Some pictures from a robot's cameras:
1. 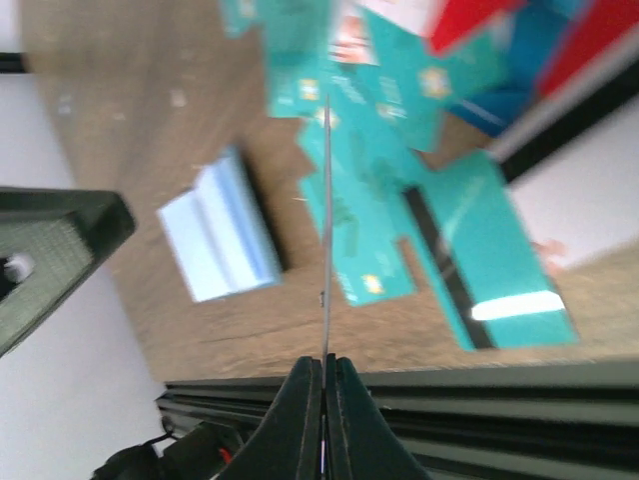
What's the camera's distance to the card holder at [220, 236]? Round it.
31 centimeters.

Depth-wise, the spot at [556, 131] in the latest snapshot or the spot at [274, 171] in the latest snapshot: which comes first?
The spot at [556, 131] in the latest snapshot.

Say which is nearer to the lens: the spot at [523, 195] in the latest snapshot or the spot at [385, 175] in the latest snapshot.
The spot at [523, 195] in the latest snapshot.

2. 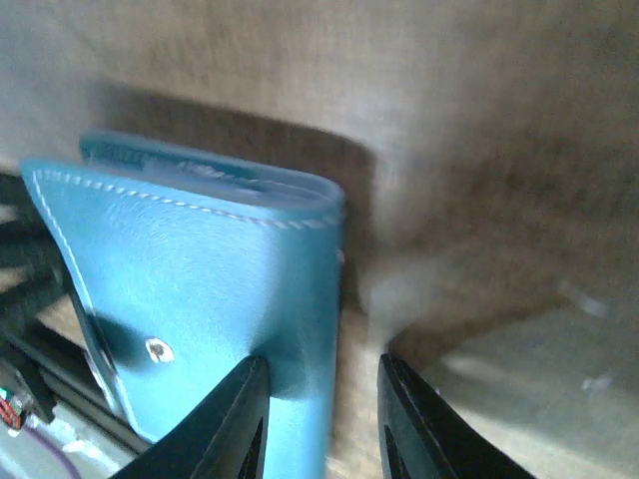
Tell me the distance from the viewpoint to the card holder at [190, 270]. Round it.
9 centimeters.

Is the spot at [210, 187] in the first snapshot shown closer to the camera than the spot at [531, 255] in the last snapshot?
No.

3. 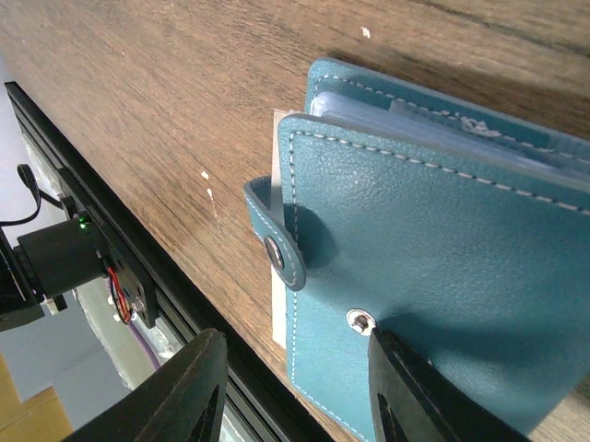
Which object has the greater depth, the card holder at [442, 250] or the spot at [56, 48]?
The spot at [56, 48].

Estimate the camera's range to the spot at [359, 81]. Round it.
9 centimeters.

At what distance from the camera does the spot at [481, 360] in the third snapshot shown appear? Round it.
7 centimeters.

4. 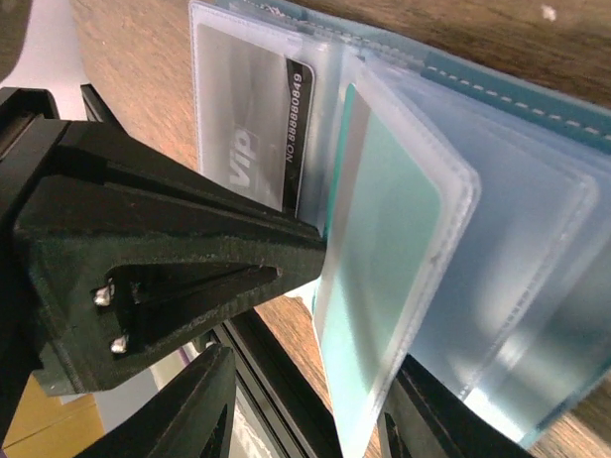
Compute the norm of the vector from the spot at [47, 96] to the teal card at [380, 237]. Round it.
12 centimeters.

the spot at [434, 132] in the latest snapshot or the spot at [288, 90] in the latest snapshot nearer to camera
The spot at [434, 132] in the latest snapshot.

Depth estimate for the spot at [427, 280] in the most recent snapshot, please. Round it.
6 centimeters.

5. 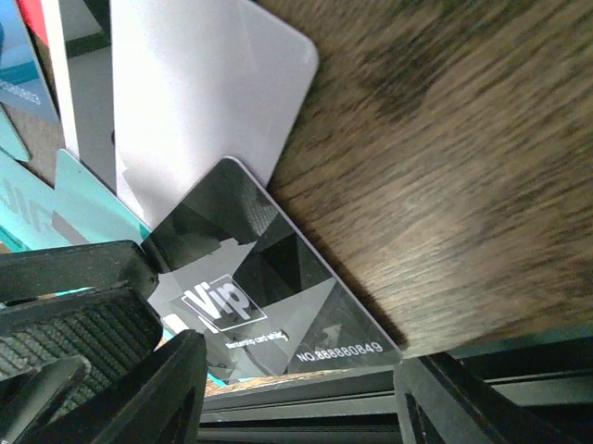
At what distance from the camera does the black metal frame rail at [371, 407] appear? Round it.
13 centimeters.

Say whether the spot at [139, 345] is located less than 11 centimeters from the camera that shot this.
Yes.

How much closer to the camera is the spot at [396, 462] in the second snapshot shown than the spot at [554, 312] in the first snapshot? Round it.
7 centimeters.

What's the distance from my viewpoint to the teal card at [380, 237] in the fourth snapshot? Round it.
8 centimeters.

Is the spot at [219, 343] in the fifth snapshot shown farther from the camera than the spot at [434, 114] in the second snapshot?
Yes.

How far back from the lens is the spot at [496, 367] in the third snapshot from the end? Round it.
7 centimeters.

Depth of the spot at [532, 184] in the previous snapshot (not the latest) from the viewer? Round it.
6 centimeters.

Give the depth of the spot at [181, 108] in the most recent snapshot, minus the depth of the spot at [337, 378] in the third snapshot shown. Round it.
-5 centimeters.

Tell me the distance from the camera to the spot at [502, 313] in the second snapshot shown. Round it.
7 centimeters.

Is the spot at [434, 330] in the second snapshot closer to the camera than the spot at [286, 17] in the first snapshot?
Yes.

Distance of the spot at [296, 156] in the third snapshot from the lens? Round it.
8 centimeters.

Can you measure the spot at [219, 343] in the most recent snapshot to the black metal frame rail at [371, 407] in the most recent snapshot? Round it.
6 centimeters.

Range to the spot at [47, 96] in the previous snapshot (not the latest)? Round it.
12 centimeters.

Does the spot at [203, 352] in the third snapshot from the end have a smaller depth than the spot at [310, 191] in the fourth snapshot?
Yes.

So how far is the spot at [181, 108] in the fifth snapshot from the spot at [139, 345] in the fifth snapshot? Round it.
5 centimeters.

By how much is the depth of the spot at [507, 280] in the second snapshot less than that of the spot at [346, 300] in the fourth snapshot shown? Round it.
3 centimeters.

